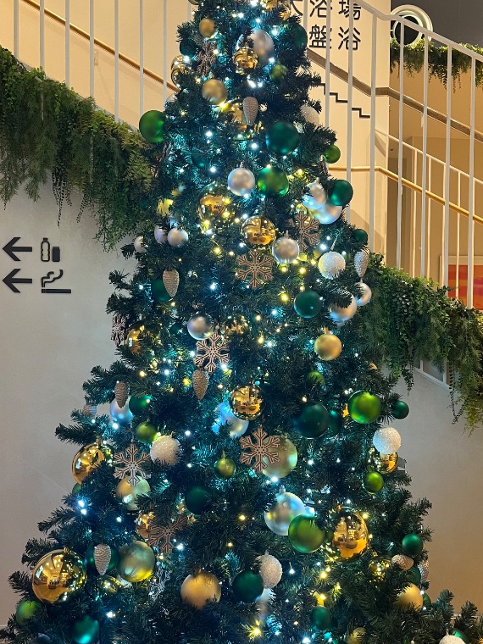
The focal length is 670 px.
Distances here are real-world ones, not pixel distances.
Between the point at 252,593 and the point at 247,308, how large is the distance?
0.71 metres

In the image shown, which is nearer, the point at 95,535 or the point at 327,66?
the point at 95,535

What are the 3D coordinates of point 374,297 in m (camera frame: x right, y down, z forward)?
(0.54, -0.10, 2.71)

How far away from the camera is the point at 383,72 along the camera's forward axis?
167 inches

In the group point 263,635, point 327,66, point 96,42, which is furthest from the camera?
point 96,42

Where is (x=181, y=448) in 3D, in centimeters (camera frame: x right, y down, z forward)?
(-16, 33, 177)

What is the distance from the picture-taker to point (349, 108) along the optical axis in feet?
9.35

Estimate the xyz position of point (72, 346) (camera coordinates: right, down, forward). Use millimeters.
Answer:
(-730, 105, 2926)

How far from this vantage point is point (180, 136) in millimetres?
1972

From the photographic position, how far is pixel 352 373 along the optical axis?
1.92m

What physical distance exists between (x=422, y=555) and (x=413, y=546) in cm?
6

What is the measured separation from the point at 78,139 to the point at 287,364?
152 cm

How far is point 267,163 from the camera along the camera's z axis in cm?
186

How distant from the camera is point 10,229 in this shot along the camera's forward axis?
290 cm

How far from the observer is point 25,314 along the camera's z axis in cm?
291

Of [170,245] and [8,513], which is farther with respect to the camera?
[8,513]

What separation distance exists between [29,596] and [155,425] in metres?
0.60

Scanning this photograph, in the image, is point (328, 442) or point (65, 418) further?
point (65, 418)

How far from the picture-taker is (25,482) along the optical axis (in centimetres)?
290

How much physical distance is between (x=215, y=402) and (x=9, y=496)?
4.98 feet

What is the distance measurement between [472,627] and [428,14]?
6429 millimetres

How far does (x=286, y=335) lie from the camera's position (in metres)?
1.81

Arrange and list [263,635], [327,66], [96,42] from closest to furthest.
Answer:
[263,635] → [327,66] → [96,42]
